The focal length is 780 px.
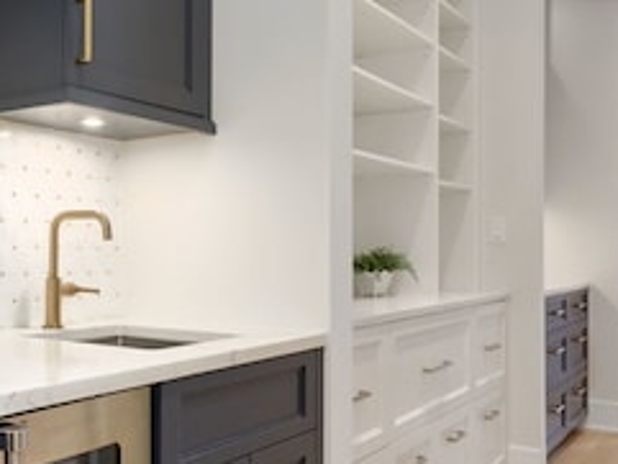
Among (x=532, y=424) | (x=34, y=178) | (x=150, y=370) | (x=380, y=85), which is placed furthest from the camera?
(x=532, y=424)

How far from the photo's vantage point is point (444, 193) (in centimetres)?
400

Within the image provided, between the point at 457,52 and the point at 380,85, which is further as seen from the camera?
the point at 457,52

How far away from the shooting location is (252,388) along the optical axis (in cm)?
164

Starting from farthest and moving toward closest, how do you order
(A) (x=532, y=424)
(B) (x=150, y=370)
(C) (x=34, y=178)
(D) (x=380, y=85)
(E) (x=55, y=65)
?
(A) (x=532, y=424), (D) (x=380, y=85), (C) (x=34, y=178), (E) (x=55, y=65), (B) (x=150, y=370)

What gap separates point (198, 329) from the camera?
200 cm

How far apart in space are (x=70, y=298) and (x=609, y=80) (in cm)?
424

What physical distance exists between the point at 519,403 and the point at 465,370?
2.25 feet

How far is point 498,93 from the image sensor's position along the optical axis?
4058 millimetres

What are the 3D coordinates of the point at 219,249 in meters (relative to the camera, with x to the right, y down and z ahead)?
(-0.24, 0.05, 2.06)

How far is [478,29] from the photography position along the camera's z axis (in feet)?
13.4

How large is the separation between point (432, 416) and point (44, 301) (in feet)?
5.37

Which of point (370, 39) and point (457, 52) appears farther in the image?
point (457, 52)

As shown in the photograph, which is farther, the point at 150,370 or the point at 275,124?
the point at 275,124

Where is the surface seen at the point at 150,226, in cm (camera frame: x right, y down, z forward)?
(-45, -1, 217)

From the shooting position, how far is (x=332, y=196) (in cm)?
194

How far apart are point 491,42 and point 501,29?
0.23 ft

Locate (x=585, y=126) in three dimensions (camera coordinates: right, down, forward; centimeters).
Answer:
(167, -64, 539)

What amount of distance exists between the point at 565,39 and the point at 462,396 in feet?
9.74

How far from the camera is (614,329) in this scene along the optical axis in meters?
5.27

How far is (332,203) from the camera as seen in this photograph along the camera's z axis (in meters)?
1.94

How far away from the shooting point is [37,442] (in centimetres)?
110

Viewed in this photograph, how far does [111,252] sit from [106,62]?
0.64 metres
